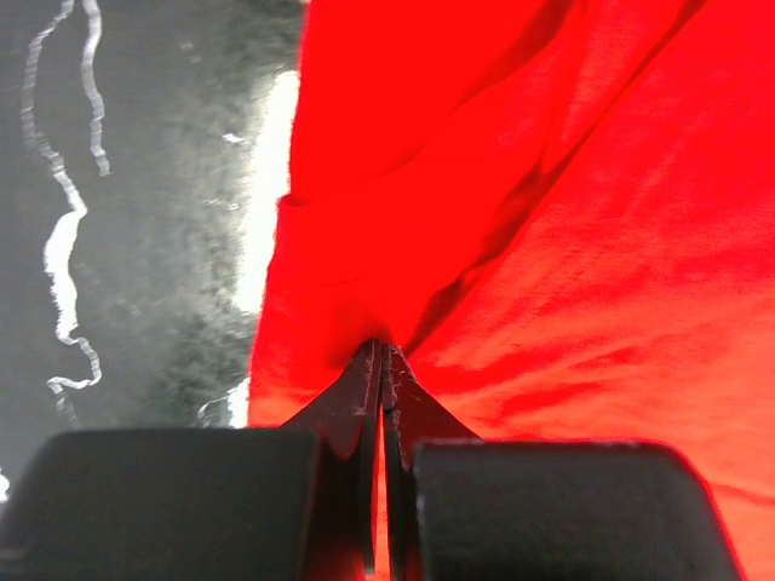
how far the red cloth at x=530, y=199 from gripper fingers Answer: 2.5 inches
